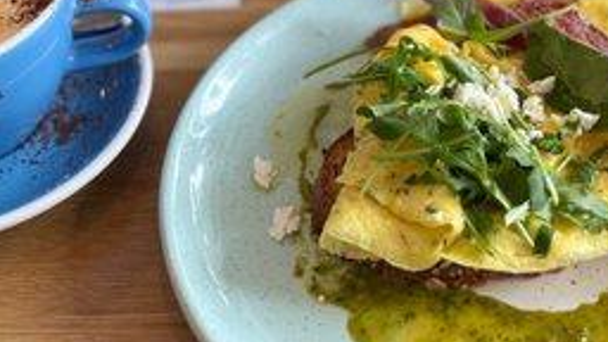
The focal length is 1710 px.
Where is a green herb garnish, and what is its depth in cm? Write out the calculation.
Position in the image: (476, 148)
Edge pixels: (366, 62), (597, 231)
Apparent size = √((597 − 366)² + (231 − 62)²) = 286 px
Physical size ≈ 10.5 cm
Distance from the camera = focal length × physical size / apparent size = 1710 × 10.5 / 286 = 62.8 cm
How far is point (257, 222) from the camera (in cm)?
65.9
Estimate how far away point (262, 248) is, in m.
0.648
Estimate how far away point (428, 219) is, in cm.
61.6
